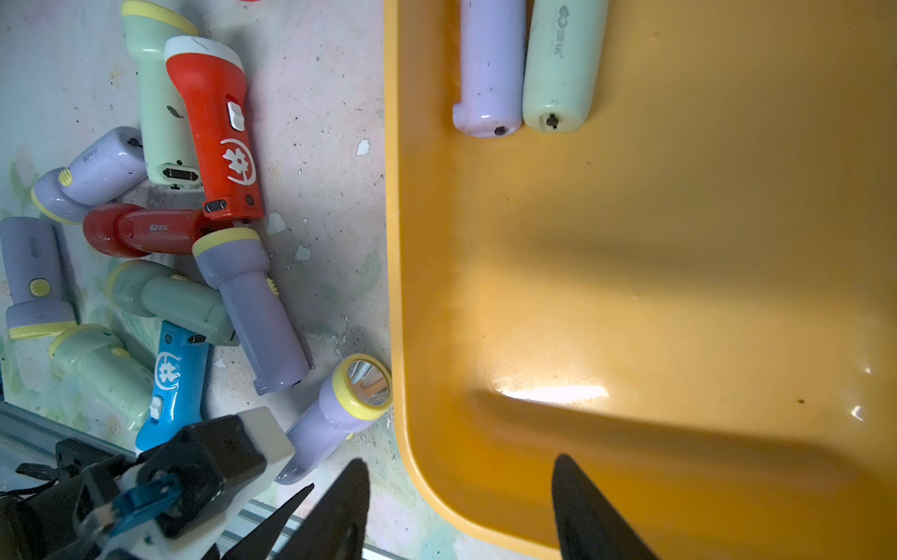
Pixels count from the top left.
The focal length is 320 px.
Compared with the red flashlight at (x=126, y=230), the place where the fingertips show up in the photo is lower.
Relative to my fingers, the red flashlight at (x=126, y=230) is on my left.
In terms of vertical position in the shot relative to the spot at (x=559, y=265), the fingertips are further down.
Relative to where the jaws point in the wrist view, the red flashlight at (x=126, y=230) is 0.4 in up.
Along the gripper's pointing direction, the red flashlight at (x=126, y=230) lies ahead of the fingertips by 7.7 in.
